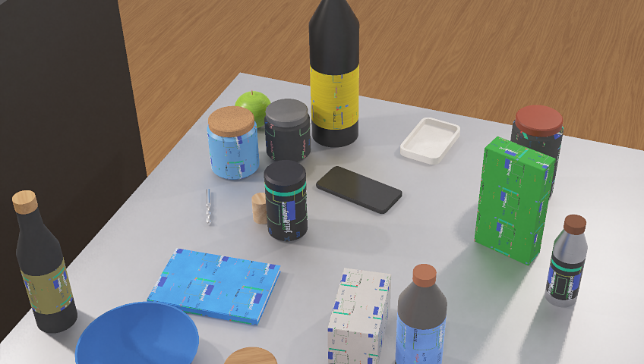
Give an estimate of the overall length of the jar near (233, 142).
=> 0.4 ft or so.
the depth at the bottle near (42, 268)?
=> About 4.2 ft from the camera.
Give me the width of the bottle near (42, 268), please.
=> It measures about 0.2 ft.
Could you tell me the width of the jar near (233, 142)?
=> 0.3 ft or so.
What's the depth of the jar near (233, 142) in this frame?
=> Close to 5.2 ft.
